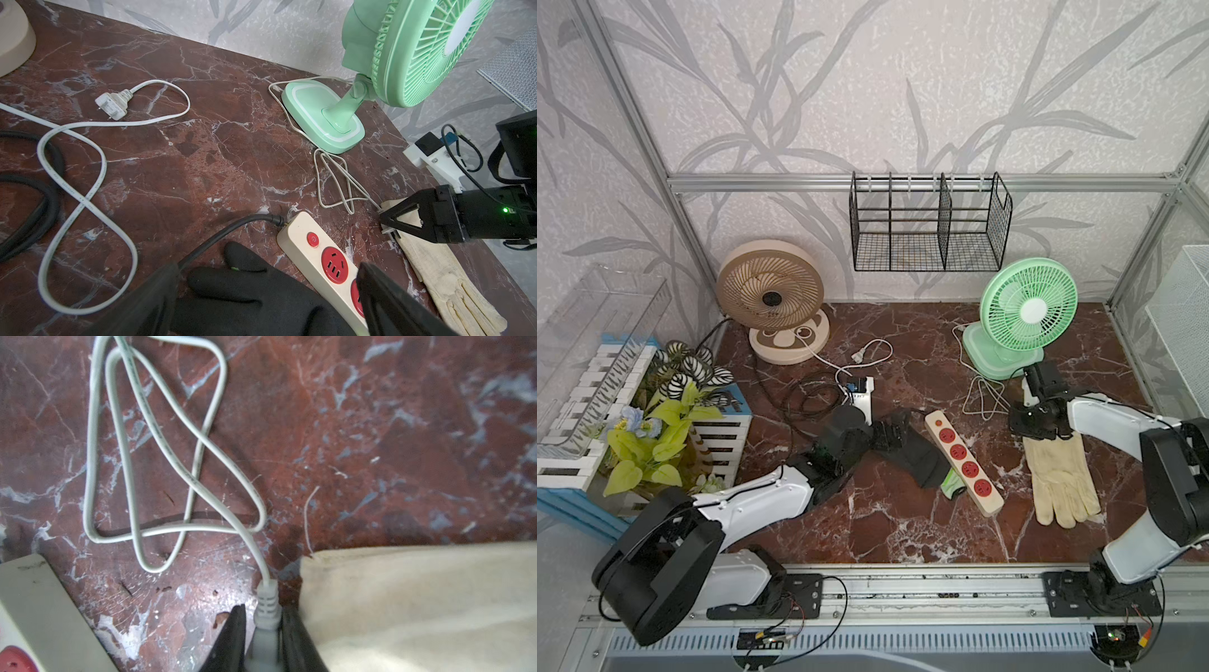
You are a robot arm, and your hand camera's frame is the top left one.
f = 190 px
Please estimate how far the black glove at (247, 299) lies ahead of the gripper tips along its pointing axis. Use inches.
1.7 in
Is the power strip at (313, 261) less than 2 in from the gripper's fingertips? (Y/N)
N
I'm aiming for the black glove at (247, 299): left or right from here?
left
